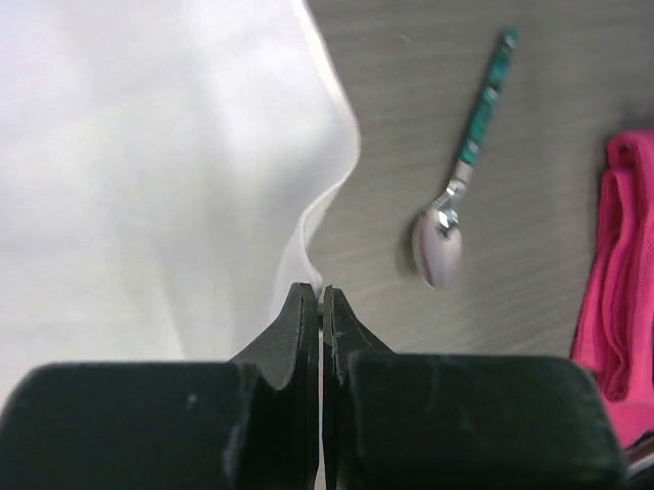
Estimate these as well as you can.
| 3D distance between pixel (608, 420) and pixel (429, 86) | 30.1 cm |
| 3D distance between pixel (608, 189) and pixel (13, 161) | 43.7 cm |
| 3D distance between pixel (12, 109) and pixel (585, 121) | 41.8 cm |
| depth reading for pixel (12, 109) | 21.6 cm |
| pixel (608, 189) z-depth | 34.7 cm |
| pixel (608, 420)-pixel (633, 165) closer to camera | pixel (608, 420) |
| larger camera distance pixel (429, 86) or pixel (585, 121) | pixel (585, 121) |
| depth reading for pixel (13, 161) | 21.7 cm |
